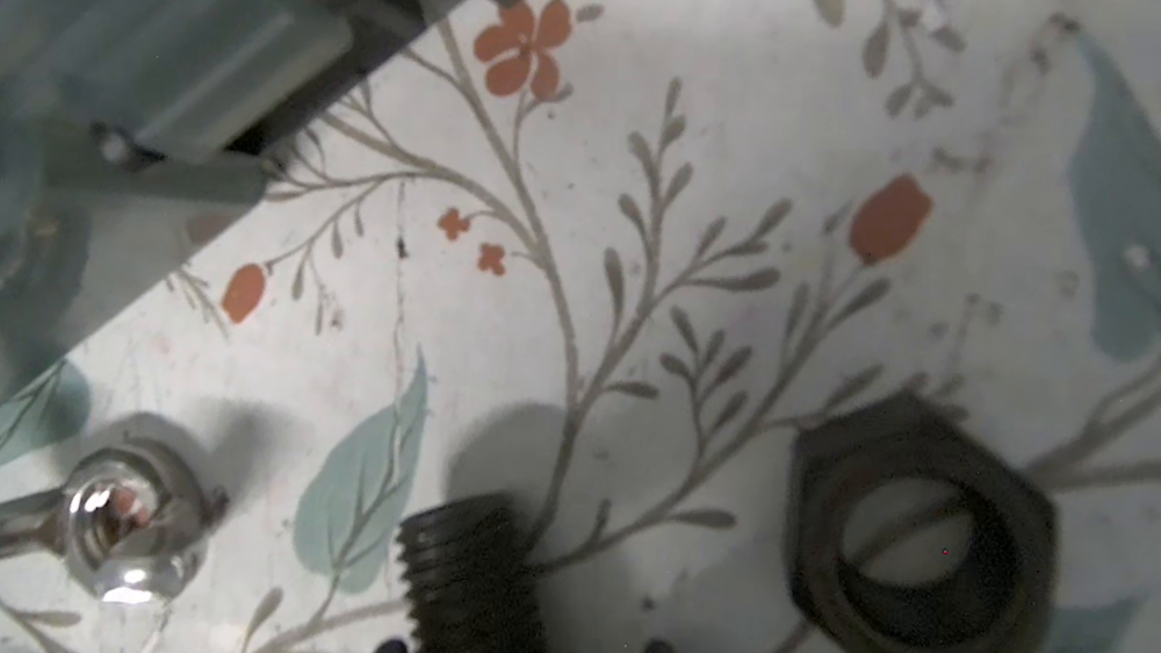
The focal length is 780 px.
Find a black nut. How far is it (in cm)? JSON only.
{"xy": [944, 631], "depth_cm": 8.0}
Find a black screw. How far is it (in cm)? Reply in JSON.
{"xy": [480, 631], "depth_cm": 8.8}
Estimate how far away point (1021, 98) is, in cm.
8.5
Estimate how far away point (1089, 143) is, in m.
0.08
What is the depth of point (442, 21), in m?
0.10
